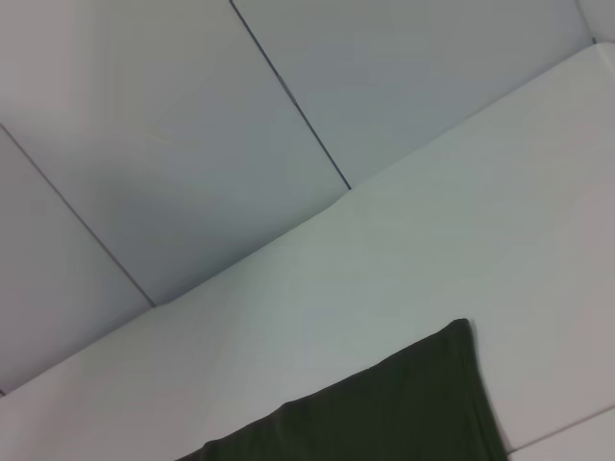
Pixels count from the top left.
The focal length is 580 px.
Prompt: At what distance from the camera does point (x=309, y=398) appear?
Response: 487 mm.

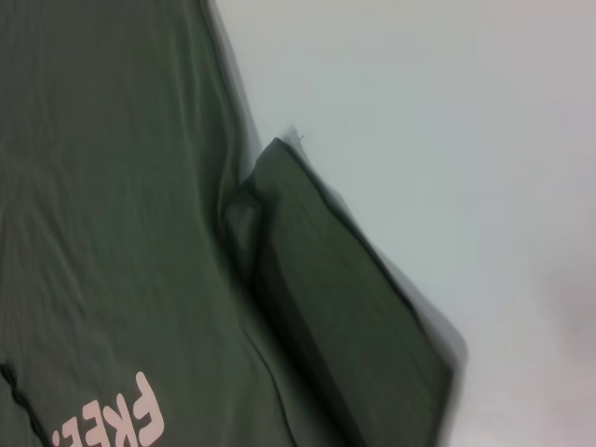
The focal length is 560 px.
Prompt: At what distance from the camera does point (x=131, y=127) appear?
Response: 411 mm.

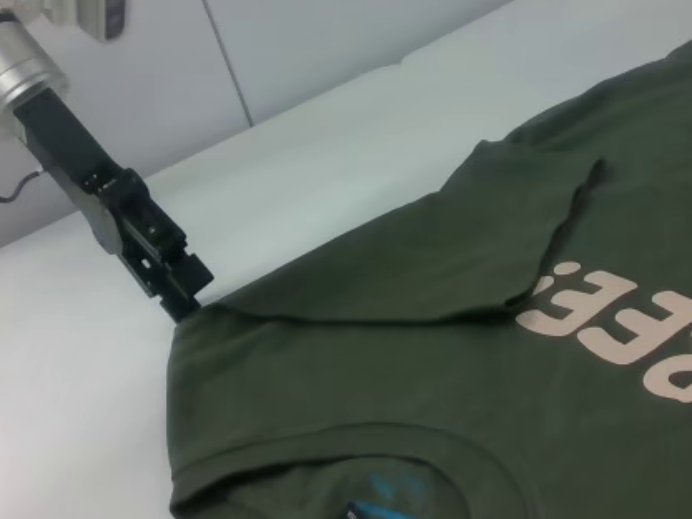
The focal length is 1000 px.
Prompt: At what distance from the camera does point (x=311, y=12) appear?
Response: 994 mm.

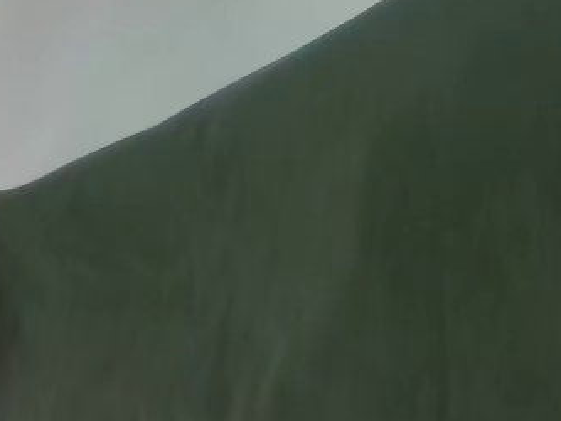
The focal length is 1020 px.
Prompt: At what distance from the camera does point (x=317, y=81) appear?
Response: 415 mm.

